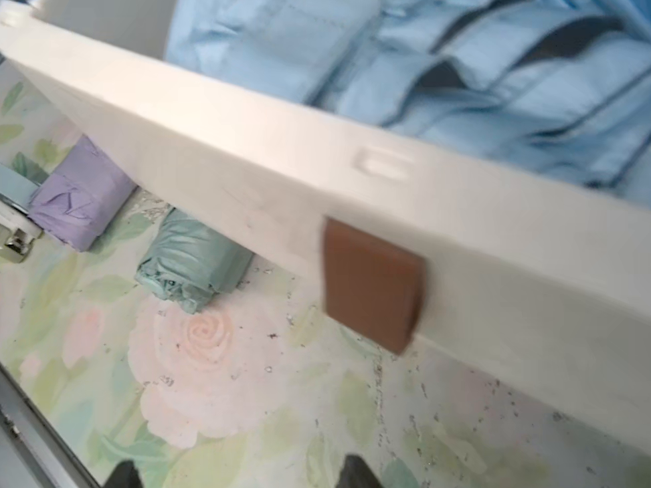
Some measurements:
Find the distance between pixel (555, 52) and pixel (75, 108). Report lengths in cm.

That's roughly 13.0cm.

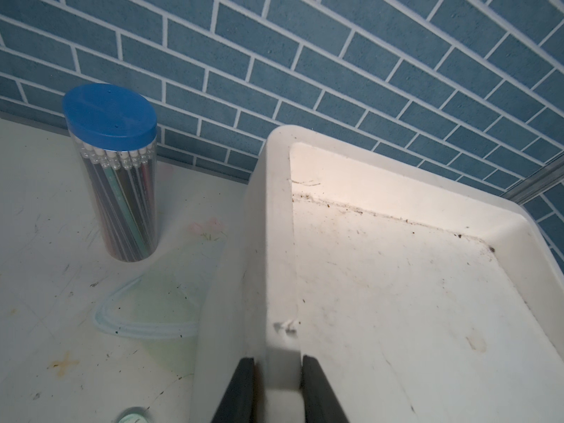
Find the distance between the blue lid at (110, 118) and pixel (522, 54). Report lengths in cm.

That's roughly 56.0cm.

